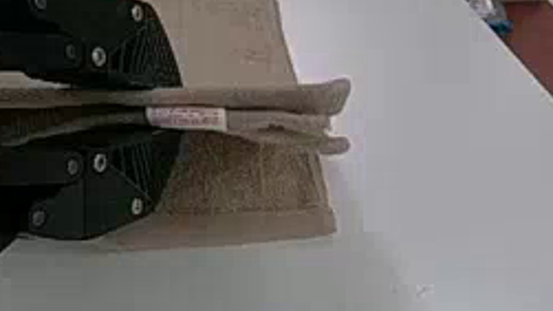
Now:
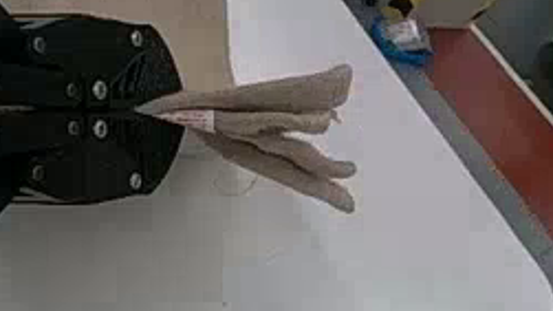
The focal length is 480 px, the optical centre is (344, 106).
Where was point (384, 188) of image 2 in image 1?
[512, 175]
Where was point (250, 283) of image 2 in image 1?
[374, 296]
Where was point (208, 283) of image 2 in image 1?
[326, 298]
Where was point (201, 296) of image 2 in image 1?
out of view
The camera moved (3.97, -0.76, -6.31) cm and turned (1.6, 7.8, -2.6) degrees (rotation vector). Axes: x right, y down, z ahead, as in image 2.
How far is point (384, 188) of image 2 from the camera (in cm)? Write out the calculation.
In image 1: (512, 175)
Lens distortion: small
Corrected for the turn = (512, 175) rotated by (-1.6, -7.8, 2.6) degrees = (439, 192)
Shift in x = 439 - 384 = 55 px
Pixels from centre = 439 - 344 = 95 px
Depth = (focal length * move right - pixels from centre * move ahead) / shift = (480 * 3.97 - 95 * (-6.31)) / 55 = (1905.6 - (-599.45)) / 55 = 2505.05 / 55 = 45.5 cm
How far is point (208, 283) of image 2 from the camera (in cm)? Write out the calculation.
In image 1: (326, 298)
Lens distortion: small
Corrected for the turn = (326, 298) rotated by (-1.6, -7.8, 2.6) degrees = (250, 314)
Shift in x = 250 - 208 = 42 px
Pixels from centre = 250 - 344 = -94 px
Depth = (focal length * move right - pixels from centre * move ahead) / shift = (480 * 3.97 - (-94) * (-6.31)) / 42 = (1905.6 - 593.14) / 42 = 1312.46 / 42 = 31.2 cm
